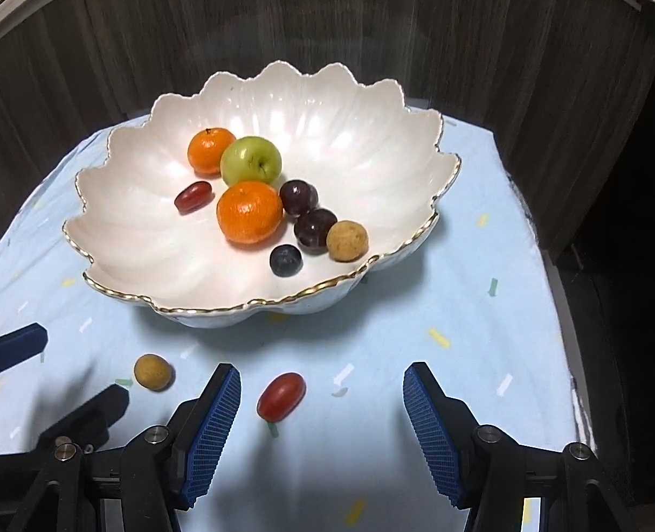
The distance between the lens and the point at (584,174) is 533 millimetres.
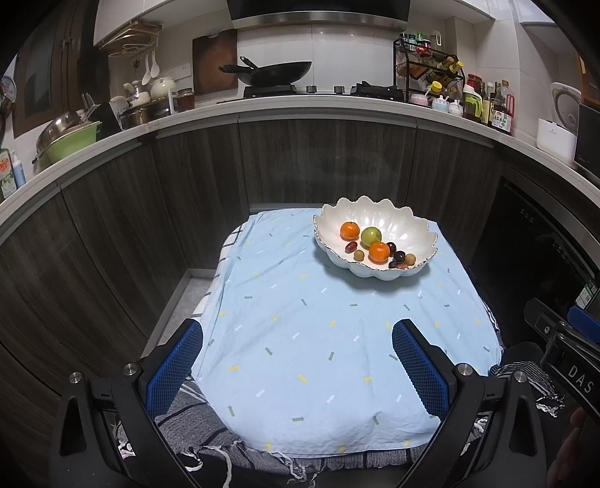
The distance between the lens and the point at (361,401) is 262 millimetres.
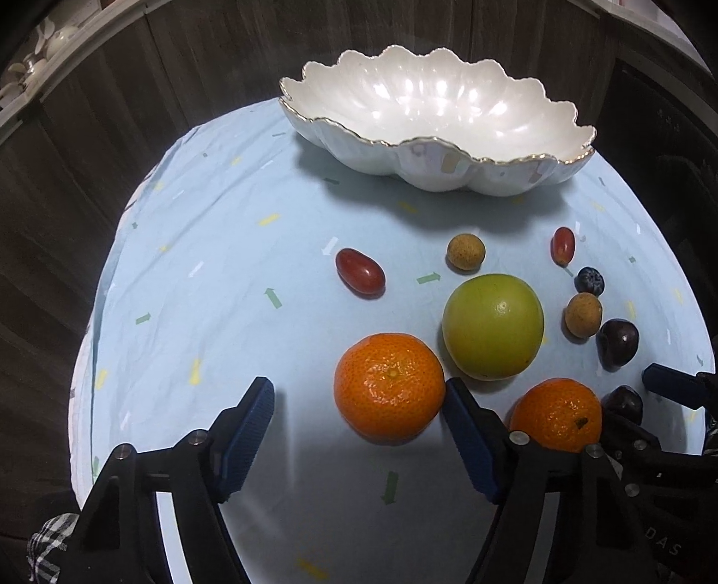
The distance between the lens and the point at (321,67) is 242 millimetres.
